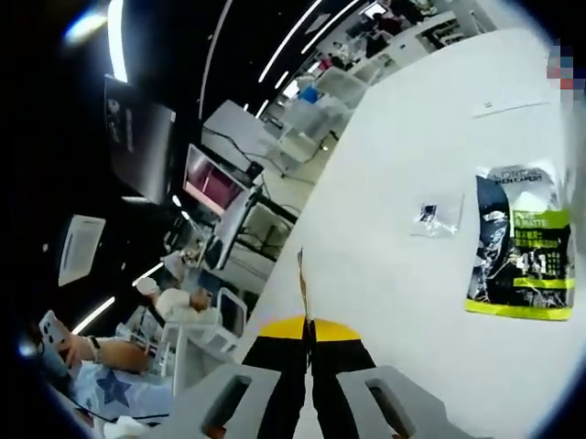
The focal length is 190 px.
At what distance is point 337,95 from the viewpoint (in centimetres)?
152.8

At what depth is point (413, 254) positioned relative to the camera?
193 mm

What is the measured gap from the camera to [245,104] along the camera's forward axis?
13.084 feet

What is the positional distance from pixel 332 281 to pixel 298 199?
6.097ft

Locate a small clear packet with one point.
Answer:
(434, 215)

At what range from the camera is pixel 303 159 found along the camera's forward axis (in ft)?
11.164

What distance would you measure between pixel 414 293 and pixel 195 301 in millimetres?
1320

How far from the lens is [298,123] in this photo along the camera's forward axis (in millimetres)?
2313

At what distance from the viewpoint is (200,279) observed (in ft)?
6.094

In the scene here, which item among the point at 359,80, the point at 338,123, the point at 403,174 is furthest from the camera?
the point at 338,123

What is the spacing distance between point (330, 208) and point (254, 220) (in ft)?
5.610

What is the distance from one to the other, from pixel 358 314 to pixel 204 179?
602 mm

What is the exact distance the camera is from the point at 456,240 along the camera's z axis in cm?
15.4

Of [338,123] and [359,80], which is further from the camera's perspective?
[338,123]

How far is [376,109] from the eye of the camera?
1.642ft

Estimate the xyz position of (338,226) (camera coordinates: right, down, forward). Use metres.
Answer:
(0.059, -0.005, 0.347)

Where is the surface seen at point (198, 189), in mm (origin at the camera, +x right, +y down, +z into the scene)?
(-412, -152, 651)

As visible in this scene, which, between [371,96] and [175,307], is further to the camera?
[175,307]

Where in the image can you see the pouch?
[519, 242]
